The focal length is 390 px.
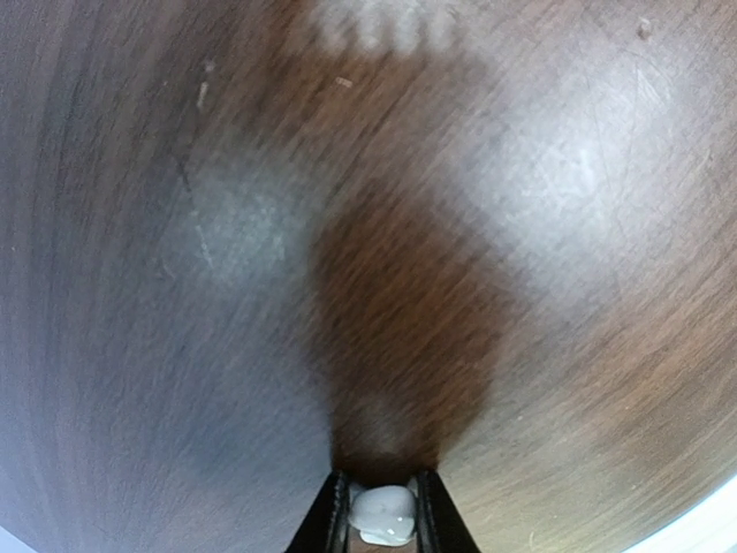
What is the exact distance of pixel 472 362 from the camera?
72 millimetres

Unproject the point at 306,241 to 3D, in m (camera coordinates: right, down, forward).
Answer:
(-0.012, -0.008, 0.062)

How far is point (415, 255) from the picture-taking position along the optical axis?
62mm

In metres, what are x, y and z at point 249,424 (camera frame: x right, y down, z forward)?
(-0.030, 0.032, 0.084)

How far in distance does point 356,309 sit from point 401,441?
0.037 m

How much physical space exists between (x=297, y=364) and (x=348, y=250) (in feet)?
0.087

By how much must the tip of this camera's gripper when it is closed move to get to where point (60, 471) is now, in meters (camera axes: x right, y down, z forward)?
(-0.135, 0.024, 0.019)

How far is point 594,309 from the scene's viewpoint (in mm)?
66

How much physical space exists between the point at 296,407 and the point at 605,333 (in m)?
0.066

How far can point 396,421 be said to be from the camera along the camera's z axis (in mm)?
81

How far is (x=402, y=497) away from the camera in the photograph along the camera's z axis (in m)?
0.086

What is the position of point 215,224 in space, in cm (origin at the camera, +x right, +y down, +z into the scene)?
(-2.7, -1.1, 6.1)

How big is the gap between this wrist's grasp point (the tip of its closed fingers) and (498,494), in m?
0.033

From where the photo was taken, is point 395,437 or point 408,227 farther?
point 395,437

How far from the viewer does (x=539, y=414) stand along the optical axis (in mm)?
79

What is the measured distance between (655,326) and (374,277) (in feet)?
0.197

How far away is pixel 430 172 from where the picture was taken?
56 mm

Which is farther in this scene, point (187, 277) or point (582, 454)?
point (582, 454)

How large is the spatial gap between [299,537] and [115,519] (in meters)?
0.135

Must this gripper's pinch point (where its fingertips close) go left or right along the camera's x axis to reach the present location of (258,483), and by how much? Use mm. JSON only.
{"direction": "left", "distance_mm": 35}

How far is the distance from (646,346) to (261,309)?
0.080 metres

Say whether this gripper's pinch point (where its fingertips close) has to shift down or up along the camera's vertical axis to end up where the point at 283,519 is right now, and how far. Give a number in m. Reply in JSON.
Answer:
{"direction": "down", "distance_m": 0.020}

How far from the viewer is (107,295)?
0.069 m

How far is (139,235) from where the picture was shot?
62 millimetres
